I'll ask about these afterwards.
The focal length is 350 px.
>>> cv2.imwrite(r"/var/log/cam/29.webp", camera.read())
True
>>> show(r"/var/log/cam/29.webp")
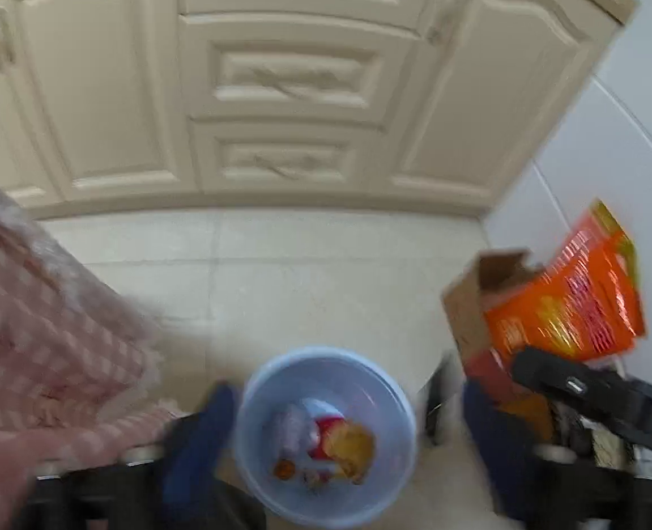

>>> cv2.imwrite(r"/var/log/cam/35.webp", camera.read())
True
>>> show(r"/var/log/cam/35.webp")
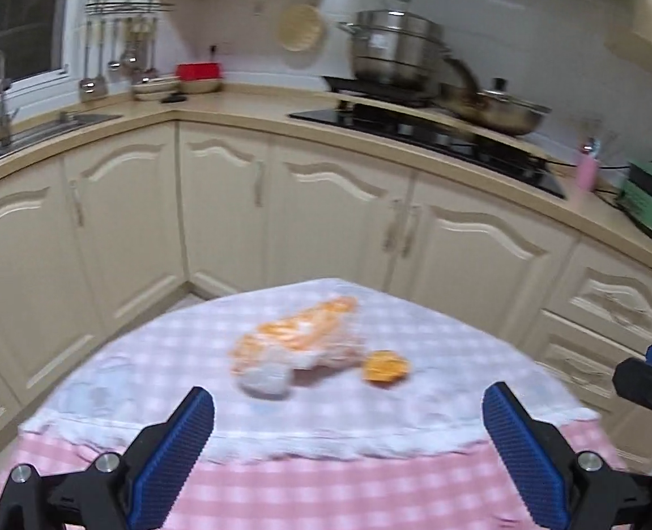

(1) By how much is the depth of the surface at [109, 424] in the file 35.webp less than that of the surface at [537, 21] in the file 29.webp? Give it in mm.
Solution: 226
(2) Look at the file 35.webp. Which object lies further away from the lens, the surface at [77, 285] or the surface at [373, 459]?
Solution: surface at [77, 285]
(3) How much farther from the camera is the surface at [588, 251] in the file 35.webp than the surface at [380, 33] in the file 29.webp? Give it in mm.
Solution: 118
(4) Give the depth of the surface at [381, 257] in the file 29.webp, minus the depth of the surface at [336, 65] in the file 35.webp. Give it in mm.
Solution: -365
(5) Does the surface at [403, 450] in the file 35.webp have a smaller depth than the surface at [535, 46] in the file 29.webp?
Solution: Yes
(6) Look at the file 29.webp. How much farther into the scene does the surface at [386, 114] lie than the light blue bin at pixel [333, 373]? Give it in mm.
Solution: 147
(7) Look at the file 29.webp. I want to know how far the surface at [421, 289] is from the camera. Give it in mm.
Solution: 877
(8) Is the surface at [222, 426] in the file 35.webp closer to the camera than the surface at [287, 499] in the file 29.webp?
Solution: Yes
